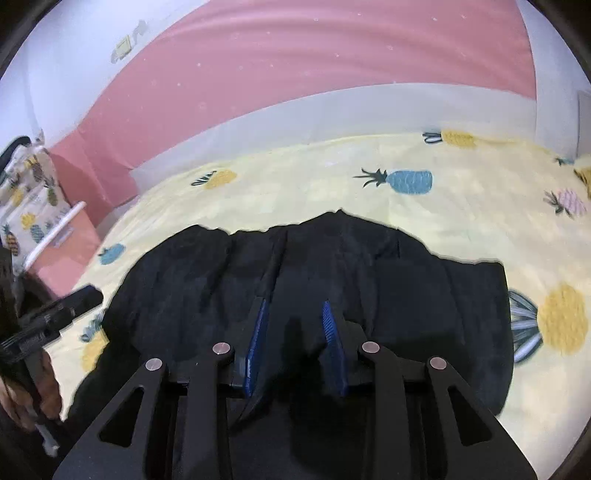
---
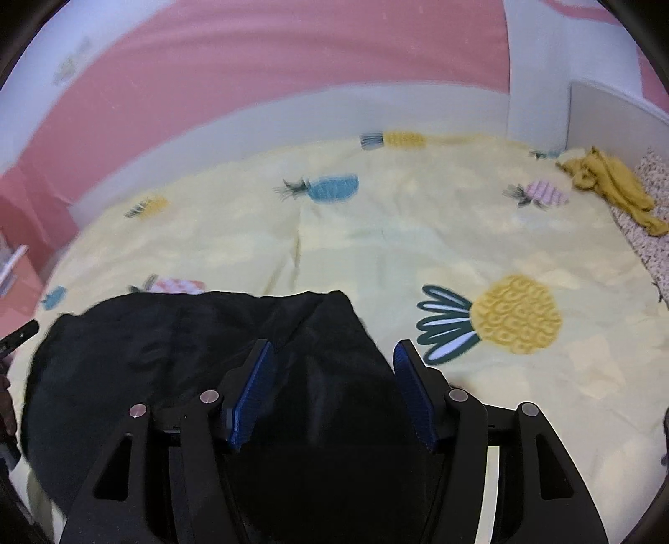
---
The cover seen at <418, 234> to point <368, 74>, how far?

50.3 cm

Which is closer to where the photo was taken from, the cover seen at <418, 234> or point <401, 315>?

point <401, 315>

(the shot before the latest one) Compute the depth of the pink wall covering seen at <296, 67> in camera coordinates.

48.6 cm

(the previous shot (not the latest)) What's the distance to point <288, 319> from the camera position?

14.6 cm

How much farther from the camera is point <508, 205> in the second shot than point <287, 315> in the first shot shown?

25.0 cm

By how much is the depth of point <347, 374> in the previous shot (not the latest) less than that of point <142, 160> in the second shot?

53.6 cm

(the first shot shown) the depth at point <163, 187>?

76.0 cm

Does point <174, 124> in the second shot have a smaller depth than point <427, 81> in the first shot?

no

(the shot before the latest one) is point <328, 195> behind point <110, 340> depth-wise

yes

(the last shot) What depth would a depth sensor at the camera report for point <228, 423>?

6.3 cm

